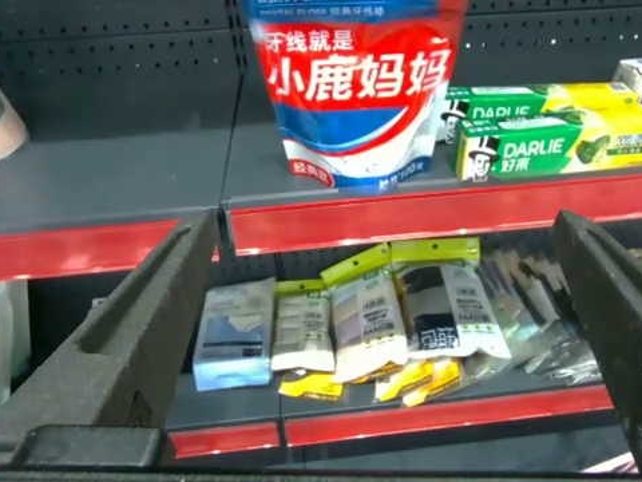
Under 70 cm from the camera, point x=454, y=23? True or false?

True

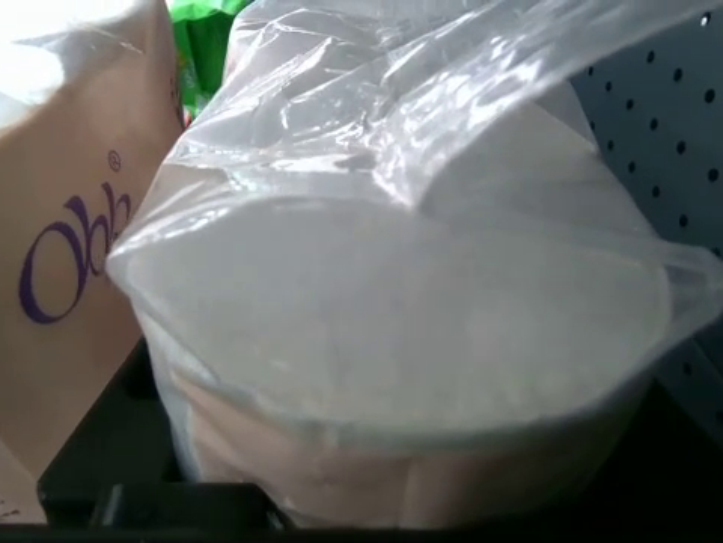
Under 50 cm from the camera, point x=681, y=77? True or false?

True

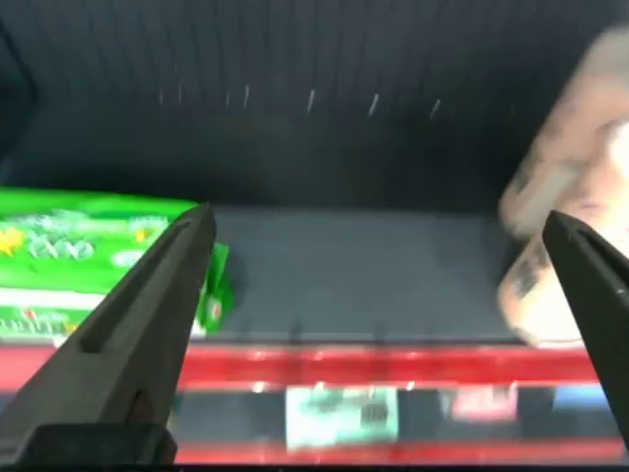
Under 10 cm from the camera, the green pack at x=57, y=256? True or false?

False

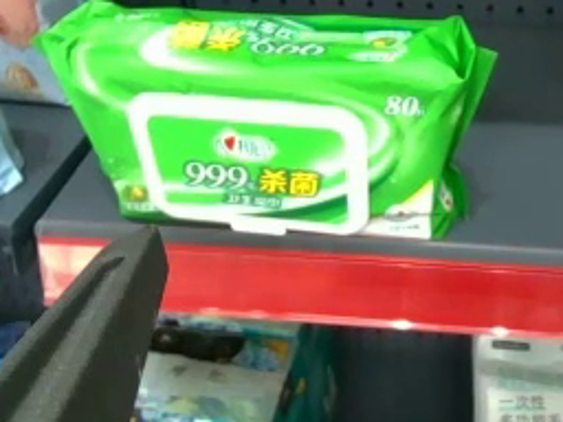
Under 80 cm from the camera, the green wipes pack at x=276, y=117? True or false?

True

